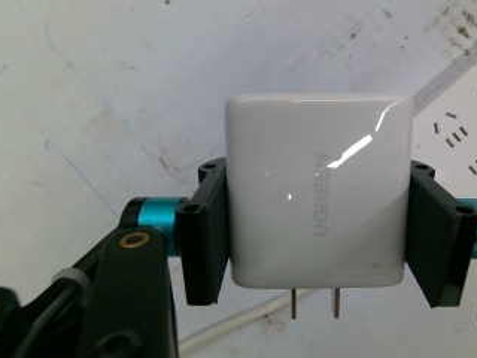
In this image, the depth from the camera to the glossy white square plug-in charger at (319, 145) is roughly 8.6 centimetres.
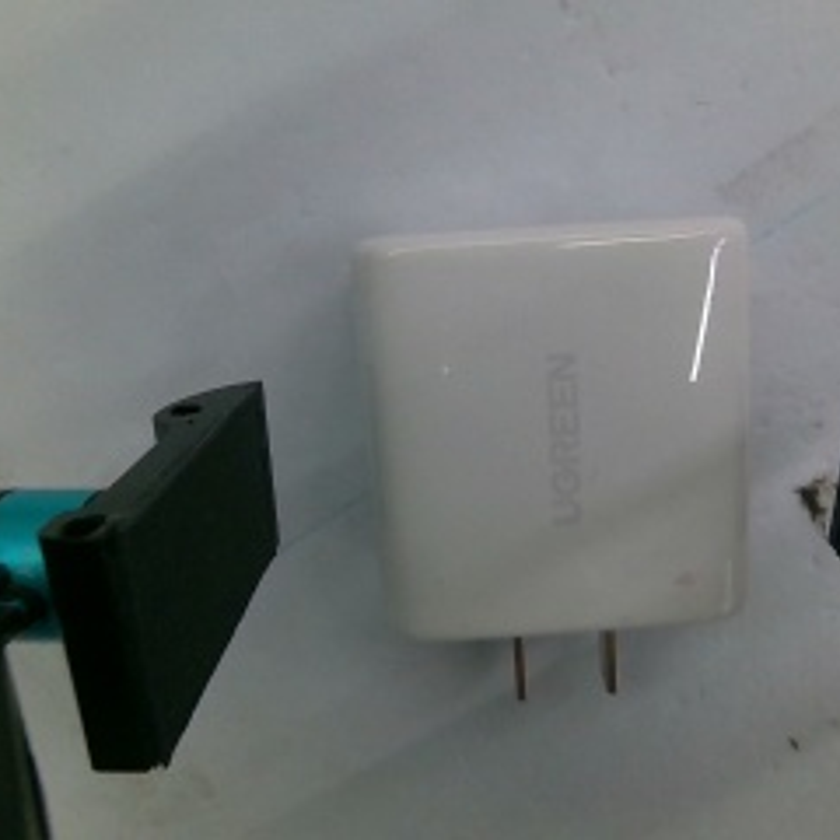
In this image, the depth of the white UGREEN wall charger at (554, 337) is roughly 8.5 centimetres.
